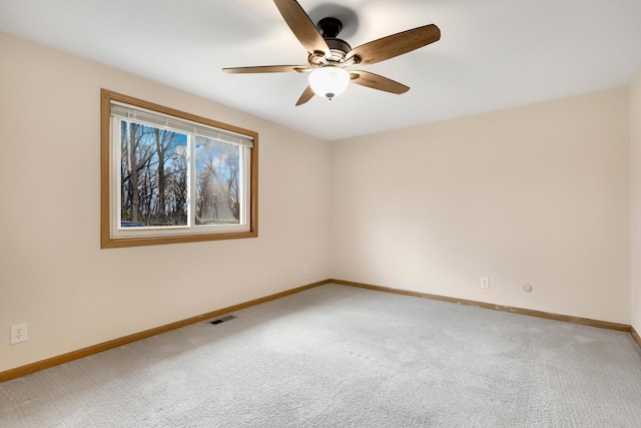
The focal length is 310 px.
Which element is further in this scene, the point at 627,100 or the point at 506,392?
the point at 627,100

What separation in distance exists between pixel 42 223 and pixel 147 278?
84cm

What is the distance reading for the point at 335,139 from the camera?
15.7 ft

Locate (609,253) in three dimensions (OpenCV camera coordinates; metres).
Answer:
(2.70, 0.37, 2.88)

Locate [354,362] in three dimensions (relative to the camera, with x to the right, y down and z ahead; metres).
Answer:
(0.24, 1.07, 2.21)

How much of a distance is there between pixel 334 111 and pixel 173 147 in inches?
67.7

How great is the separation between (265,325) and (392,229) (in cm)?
217

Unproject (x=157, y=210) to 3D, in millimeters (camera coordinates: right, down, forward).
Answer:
(-1510, -28, 2850)

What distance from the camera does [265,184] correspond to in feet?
12.4

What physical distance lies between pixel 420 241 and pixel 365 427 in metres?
2.78

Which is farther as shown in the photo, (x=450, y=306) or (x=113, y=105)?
(x=450, y=306)

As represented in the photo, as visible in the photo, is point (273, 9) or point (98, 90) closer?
point (273, 9)

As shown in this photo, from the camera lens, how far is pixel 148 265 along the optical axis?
8.75 ft

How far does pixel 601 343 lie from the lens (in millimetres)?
2527

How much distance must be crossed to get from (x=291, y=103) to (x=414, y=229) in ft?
7.24

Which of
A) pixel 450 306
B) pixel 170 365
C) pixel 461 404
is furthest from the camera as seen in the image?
pixel 450 306

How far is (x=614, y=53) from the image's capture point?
7.23 feet

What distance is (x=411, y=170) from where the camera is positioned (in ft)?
13.4

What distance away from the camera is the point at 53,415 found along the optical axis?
5.30 feet

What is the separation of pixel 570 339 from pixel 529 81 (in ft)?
7.34

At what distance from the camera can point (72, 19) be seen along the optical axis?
1835 millimetres

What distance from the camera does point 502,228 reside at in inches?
134

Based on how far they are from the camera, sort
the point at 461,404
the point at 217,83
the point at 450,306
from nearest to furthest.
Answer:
1. the point at 461,404
2. the point at 217,83
3. the point at 450,306
